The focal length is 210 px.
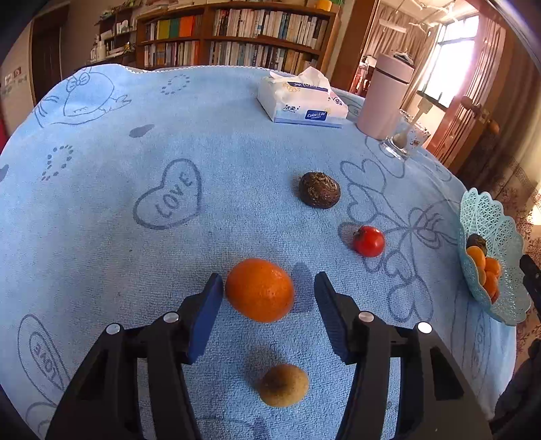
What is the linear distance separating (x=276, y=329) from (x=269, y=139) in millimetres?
205

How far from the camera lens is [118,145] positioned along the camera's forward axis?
0.18m

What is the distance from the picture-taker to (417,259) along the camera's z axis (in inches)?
6.85

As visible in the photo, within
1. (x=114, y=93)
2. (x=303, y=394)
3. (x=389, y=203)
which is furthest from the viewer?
(x=114, y=93)

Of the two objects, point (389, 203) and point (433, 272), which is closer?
point (433, 272)

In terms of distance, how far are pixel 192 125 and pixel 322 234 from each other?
0.657ft

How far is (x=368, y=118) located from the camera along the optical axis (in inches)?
12.11

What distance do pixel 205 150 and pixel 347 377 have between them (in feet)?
0.78

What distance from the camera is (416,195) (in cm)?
24.3

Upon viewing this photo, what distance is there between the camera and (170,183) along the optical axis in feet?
0.56

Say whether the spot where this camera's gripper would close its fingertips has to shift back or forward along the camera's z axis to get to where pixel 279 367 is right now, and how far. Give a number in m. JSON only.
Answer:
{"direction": "back", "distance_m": 0.036}

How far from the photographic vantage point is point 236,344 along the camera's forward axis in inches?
4.31

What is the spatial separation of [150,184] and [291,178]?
0.14 meters

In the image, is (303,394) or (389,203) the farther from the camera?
(389,203)

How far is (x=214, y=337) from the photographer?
4.31 inches

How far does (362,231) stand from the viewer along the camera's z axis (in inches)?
6.26

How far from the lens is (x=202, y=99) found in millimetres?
277

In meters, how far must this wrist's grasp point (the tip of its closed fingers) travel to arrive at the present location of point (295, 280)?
0.02

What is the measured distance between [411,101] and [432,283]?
4618 mm

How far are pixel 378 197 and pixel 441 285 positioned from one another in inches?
5.02

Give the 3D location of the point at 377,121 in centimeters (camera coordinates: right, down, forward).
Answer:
(19.2, -18.0, 29.9)

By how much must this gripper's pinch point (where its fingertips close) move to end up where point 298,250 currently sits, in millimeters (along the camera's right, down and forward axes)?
(23, -14, 28)

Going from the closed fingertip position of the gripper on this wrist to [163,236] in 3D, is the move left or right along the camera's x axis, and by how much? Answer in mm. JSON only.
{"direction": "left", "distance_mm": 78}

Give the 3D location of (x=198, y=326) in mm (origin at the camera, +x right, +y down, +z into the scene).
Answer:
(-28, 42, 74)

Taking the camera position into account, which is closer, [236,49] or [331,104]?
[331,104]

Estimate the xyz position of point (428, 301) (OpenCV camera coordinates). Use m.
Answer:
(0.154, 0.075, 0.146)

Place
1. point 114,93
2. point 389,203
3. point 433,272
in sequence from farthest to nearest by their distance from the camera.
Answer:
point 114,93
point 389,203
point 433,272
